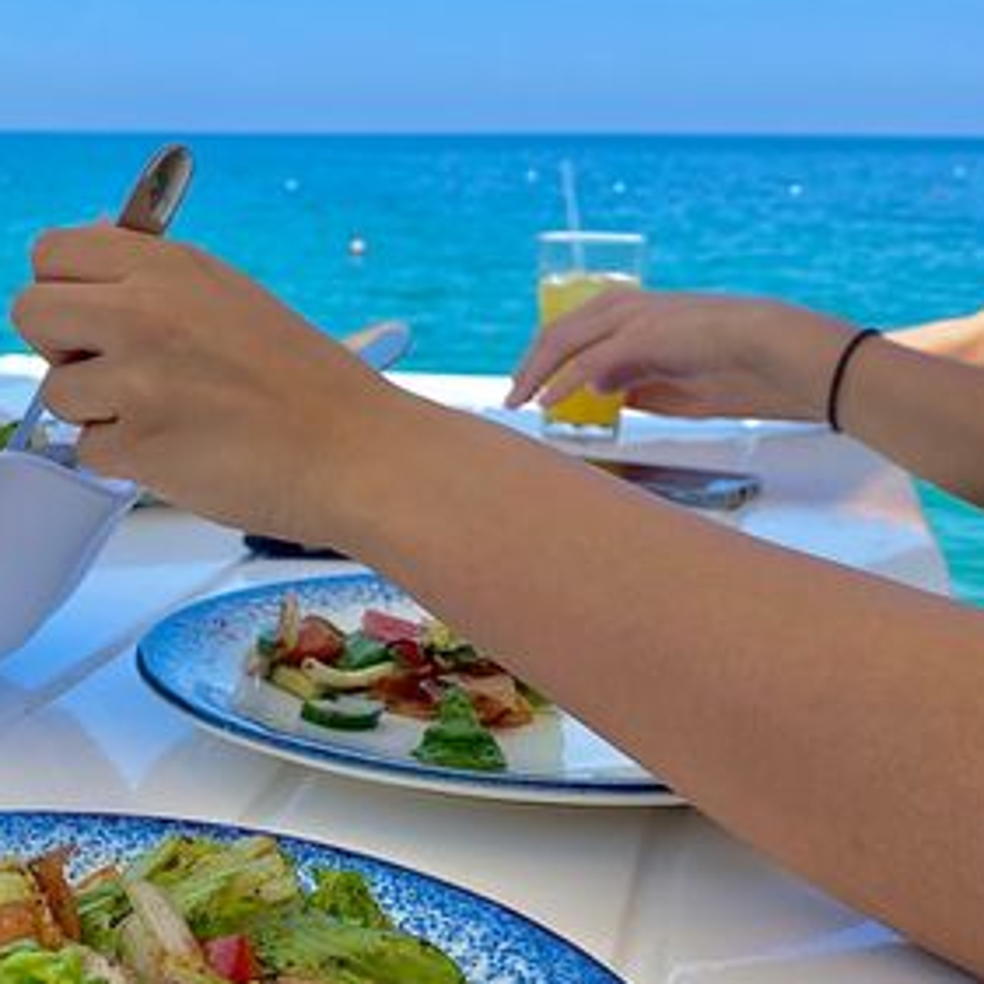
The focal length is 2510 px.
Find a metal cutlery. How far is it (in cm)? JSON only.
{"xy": [134, 215], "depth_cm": 83.4}
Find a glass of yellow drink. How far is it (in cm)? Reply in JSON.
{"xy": [572, 292], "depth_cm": 176.4}
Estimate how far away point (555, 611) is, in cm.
68.4
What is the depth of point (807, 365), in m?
1.251
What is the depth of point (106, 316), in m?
0.777
